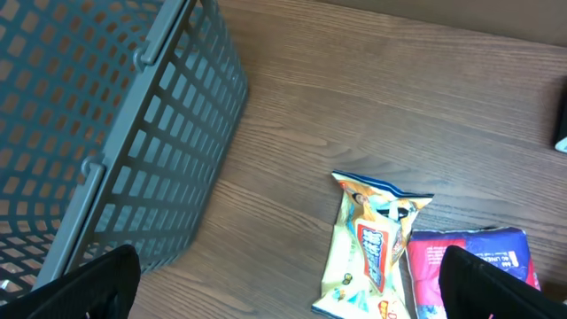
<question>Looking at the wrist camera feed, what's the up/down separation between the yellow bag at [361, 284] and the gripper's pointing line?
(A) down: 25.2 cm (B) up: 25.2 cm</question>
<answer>(A) down: 25.2 cm</answer>
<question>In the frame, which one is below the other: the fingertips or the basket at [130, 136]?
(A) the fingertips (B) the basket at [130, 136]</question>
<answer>(A) the fingertips</answer>
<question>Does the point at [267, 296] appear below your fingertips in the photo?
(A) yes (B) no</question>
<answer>(A) yes</answer>
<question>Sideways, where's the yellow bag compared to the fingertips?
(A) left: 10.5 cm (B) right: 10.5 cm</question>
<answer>(B) right: 10.5 cm</answer>
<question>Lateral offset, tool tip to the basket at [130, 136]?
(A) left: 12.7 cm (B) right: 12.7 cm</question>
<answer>(A) left: 12.7 cm</answer>
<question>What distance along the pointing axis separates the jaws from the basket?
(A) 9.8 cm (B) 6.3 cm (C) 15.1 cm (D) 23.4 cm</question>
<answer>(C) 15.1 cm</answer>
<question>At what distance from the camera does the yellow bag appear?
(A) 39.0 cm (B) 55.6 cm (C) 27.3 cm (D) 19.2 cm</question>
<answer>(A) 39.0 cm</answer>
